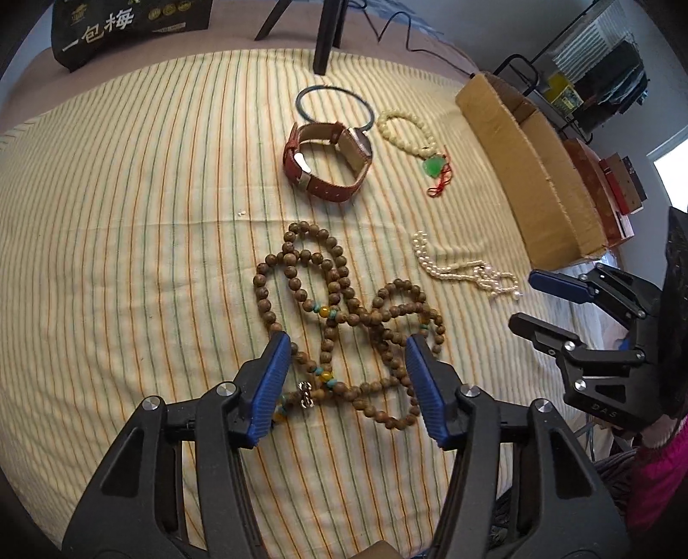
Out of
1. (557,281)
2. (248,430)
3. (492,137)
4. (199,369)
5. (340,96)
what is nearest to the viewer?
(248,430)

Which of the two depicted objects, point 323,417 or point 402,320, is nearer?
point 323,417

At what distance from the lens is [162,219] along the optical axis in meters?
0.124

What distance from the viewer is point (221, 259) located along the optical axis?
131 mm

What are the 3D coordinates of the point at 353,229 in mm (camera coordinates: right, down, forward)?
(5, -26, 163)

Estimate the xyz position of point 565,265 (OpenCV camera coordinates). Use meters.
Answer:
(0.214, -0.005, 0.192)

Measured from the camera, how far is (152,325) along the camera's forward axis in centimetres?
10.8

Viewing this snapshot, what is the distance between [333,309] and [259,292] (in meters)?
0.039

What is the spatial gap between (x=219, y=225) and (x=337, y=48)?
0.294 m

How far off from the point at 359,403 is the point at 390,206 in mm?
129

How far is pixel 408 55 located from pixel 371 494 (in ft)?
1.691

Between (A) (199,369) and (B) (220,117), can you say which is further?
(B) (220,117)

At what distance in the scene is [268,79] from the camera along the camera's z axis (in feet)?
0.603

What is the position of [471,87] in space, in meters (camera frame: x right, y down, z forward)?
(0.157, -0.229, 0.243)

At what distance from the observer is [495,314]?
7.41 inches

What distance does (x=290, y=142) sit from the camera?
144 mm

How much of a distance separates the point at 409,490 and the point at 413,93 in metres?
0.368

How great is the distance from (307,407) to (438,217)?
16.0 cm

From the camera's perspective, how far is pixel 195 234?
12.9 cm

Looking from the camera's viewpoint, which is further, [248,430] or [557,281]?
[557,281]

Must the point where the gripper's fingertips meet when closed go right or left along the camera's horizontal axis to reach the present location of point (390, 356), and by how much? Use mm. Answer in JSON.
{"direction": "right", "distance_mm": 26}

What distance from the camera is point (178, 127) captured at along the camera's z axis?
14.2 centimetres

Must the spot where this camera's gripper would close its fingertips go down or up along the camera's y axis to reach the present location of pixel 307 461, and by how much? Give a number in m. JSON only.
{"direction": "down", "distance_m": 0.066}

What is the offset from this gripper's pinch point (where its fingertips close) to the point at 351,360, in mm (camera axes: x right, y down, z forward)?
(4, 14, 9)

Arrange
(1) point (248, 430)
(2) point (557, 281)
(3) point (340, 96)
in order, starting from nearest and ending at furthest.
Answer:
(1) point (248, 430), (2) point (557, 281), (3) point (340, 96)

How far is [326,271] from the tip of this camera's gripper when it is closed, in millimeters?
40

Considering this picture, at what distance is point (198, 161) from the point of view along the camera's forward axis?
5.55 inches
